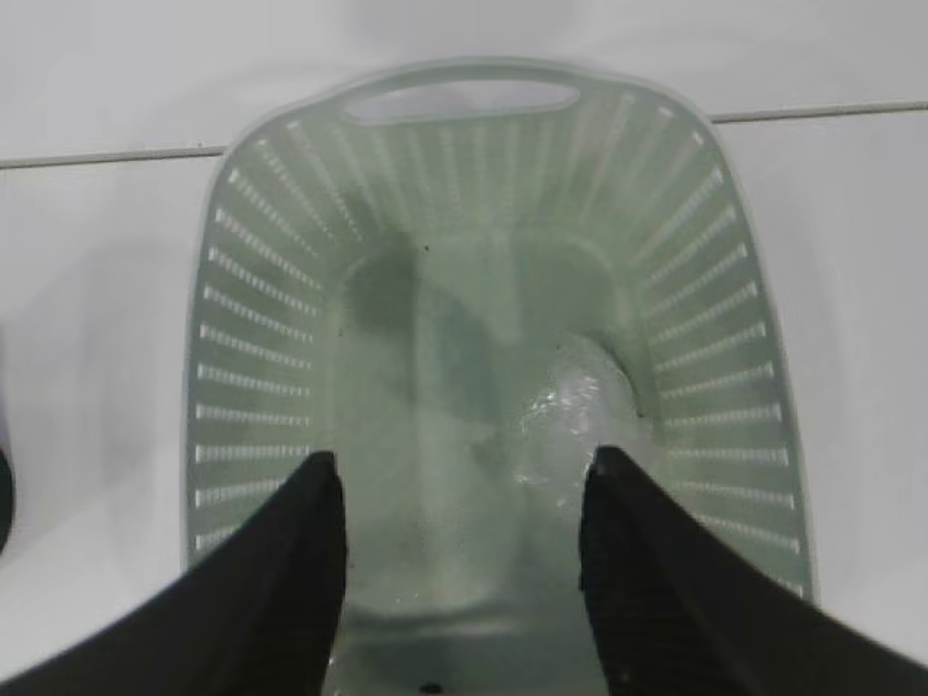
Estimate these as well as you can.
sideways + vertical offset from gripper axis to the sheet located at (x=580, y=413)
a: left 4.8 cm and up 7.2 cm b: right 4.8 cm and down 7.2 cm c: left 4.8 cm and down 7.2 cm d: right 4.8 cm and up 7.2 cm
b
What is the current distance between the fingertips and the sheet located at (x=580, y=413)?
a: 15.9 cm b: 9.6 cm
a
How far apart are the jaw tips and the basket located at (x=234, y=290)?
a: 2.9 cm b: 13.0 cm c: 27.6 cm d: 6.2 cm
b
